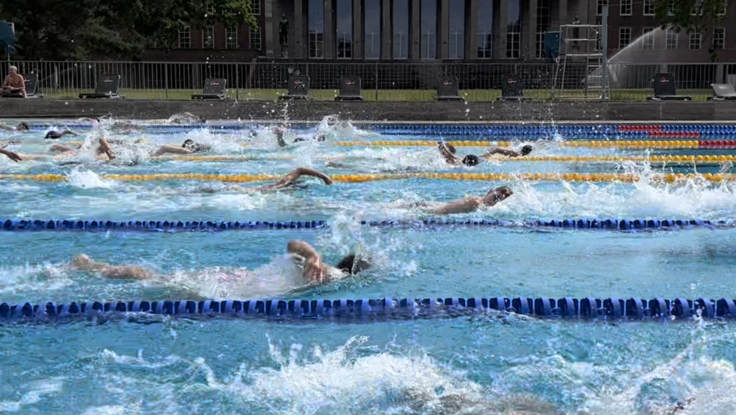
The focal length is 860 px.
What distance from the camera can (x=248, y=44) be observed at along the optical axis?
200ft

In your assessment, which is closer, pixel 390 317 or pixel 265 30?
pixel 390 317

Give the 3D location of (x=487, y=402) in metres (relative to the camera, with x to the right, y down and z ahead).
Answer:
(0.52, 0.85, 3.75)

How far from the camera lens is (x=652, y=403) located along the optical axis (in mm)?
3693

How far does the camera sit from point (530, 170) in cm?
1123

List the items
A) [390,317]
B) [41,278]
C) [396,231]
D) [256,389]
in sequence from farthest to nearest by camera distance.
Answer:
[396,231]
[41,278]
[390,317]
[256,389]

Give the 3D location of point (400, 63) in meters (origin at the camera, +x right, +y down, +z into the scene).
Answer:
(1.21, -5.36, 31.81)

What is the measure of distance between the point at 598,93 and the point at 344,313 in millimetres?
18937

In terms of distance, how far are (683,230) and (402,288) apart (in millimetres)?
2937

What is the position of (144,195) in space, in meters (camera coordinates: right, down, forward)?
(-2.39, -0.13, 9.25)

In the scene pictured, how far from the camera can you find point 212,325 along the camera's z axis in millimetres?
4776

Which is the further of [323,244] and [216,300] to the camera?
[323,244]

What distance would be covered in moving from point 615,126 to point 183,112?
9.37 meters

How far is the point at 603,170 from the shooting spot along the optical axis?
11.1 m

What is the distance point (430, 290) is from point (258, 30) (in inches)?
2080

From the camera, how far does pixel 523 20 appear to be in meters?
48.9

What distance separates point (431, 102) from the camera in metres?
19.9

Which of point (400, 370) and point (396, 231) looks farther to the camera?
point (396, 231)

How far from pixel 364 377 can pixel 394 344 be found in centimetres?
53

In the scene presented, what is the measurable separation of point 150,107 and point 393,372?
16.3 m

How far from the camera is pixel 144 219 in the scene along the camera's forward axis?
26.7 feet

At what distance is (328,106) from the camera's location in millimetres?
19607

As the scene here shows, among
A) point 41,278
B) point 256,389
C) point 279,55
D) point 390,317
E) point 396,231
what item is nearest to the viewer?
point 256,389
